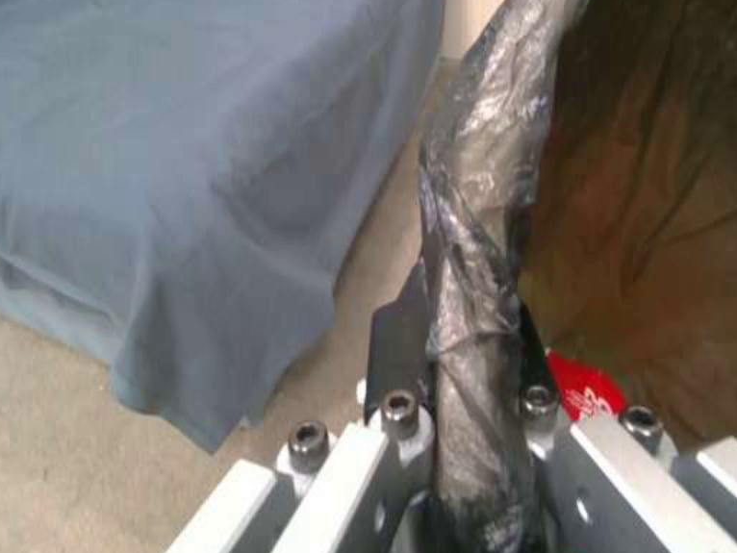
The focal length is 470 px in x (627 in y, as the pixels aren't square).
1. Which is further off, the point at (303, 41) or the point at (398, 57)?
The point at (398, 57)
2. Which is further off, the point at (385, 142) or the point at (70, 111)?
The point at (385, 142)
3. Which is further off, the point at (9, 531) or the point at (244, 414)?
The point at (9, 531)
4. I want to know how far the point at (285, 397) is from the camera. [m]
0.672 m
